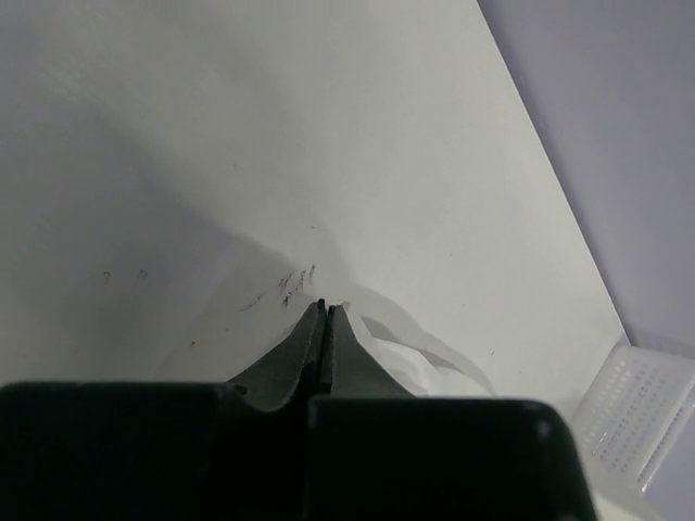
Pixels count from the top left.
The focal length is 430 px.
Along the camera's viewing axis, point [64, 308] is 14.9 centimetres out.
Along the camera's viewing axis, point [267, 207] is 18.6 centimetres out.
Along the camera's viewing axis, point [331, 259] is 22.1 centimetres out.
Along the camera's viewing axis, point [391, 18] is 18.9 centimetres out.
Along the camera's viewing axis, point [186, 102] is 15.0 centimetres out.
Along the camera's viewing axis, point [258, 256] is 19.3 centimetres out.
